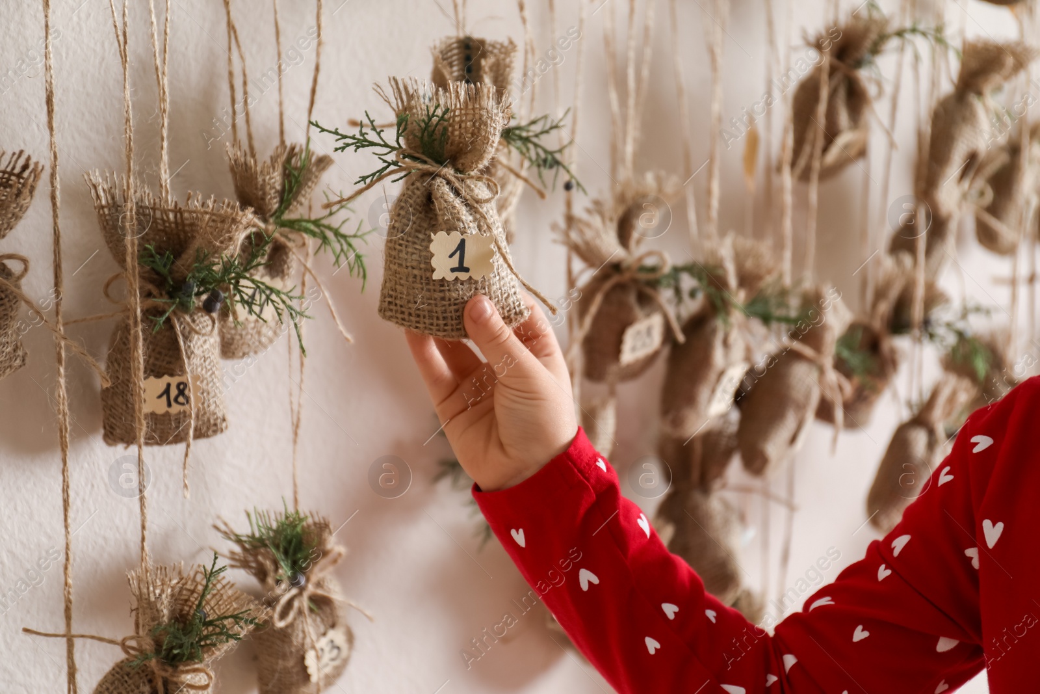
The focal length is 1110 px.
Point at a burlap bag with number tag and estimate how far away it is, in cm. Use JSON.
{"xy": [179, 330], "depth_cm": 62.0}
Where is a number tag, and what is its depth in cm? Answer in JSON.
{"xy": [461, 255], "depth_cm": 59.2}
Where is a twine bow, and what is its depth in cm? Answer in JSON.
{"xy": [463, 192], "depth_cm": 60.0}
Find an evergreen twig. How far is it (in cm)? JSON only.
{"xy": [195, 629], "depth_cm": 61.8}
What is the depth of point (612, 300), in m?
0.81
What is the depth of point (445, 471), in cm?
82.2
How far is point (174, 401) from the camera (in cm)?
62.7
